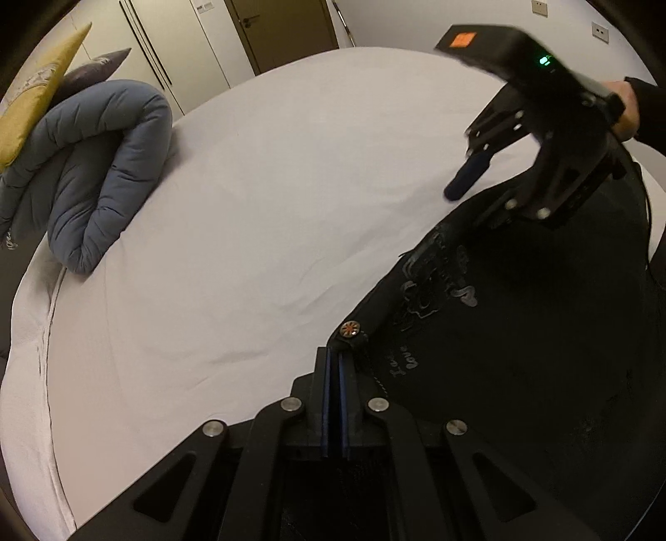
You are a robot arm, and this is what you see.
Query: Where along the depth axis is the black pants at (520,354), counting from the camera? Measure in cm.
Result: 14 centimeters
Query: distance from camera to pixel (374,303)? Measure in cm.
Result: 12 centimeters
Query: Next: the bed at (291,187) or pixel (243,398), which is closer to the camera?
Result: Pixel (243,398)
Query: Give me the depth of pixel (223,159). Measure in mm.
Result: 343 millimeters
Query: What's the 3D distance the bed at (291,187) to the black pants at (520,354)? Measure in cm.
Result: 26 centimeters
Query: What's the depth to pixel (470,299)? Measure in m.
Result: 0.16 meters
